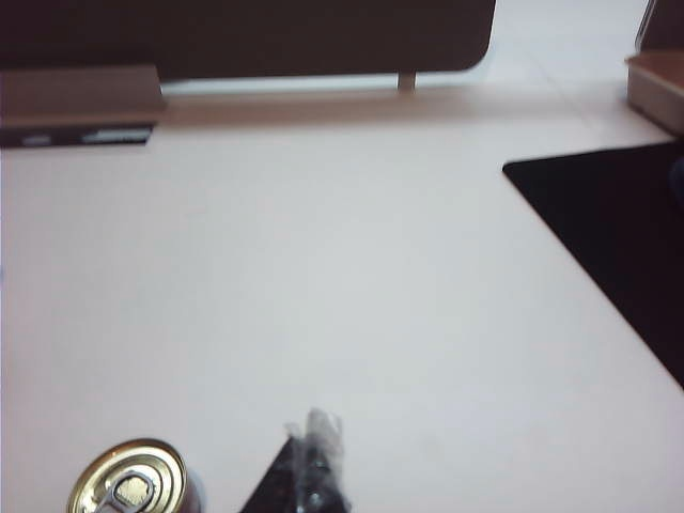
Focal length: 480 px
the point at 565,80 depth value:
69.0cm
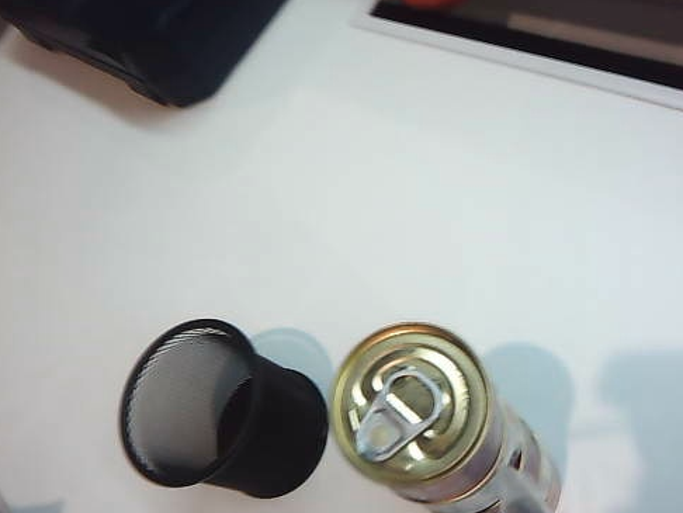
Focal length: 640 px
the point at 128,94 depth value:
67.2cm
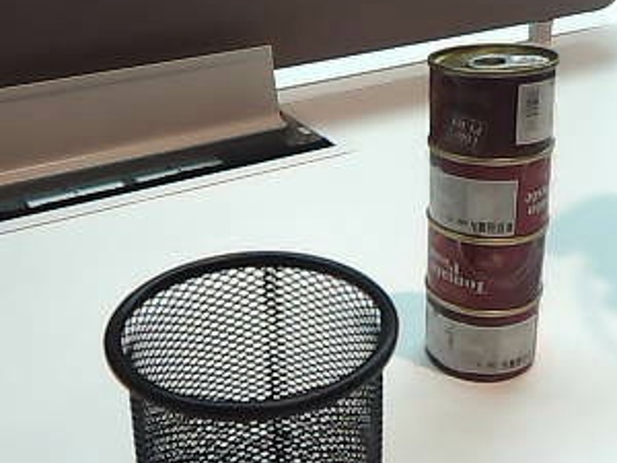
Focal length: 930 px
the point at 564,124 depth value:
70.9cm
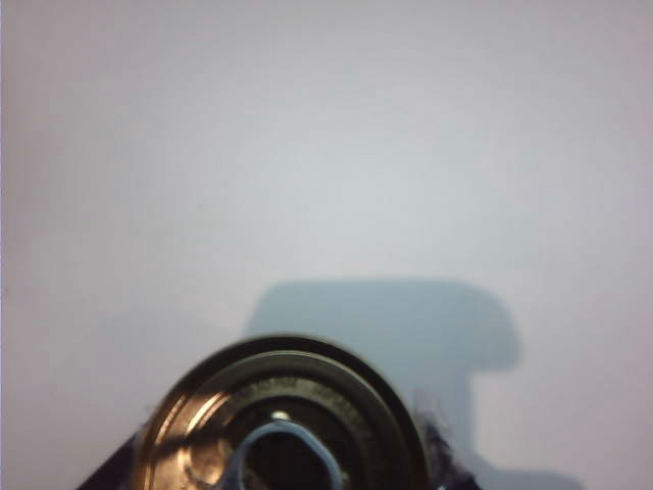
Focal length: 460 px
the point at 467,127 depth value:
16.7cm
